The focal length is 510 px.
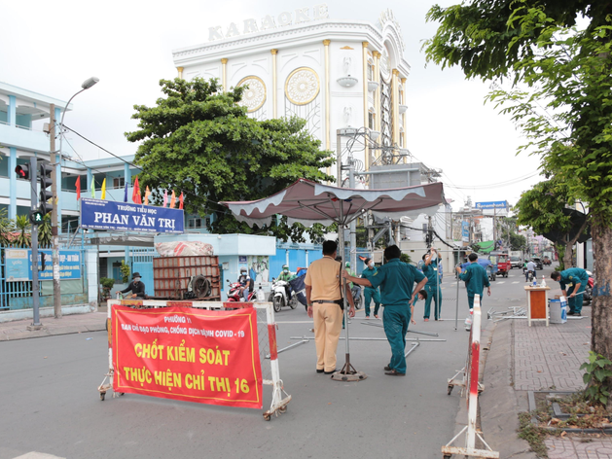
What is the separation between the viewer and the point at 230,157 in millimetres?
24846

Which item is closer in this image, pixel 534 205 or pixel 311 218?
pixel 311 218

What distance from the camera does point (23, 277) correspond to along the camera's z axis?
16.2m

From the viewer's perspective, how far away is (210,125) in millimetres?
23281

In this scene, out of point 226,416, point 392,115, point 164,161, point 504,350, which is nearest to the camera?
point 226,416

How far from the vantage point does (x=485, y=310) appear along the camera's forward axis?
1611cm

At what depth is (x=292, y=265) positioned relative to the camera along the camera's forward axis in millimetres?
29694

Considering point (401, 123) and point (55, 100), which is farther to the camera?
point (401, 123)

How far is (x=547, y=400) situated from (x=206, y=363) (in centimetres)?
350

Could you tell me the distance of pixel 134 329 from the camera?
587 cm

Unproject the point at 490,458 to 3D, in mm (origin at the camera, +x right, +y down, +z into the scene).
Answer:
(1407, 1743, 3820)

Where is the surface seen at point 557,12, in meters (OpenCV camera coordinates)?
(2.61, -2.26, 5.20)

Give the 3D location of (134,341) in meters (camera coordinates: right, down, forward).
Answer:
(-1.97, 1.29, 5.87)

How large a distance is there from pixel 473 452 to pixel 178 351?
3182 millimetres

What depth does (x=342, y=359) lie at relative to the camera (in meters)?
8.11

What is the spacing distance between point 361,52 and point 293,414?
44.0 m

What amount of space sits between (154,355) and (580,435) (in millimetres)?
4273

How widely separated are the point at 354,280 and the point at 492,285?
89.7 feet

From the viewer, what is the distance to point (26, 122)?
34957 millimetres

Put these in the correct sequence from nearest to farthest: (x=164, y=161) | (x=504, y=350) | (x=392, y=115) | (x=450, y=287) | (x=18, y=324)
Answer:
(x=504, y=350)
(x=18, y=324)
(x=164, y=161)
(x=450, y=287)
(x=392, y=115)

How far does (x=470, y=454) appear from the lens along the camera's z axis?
3.83 m

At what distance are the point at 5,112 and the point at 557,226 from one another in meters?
34.0

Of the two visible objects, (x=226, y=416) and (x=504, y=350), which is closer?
(x=226, y=416)
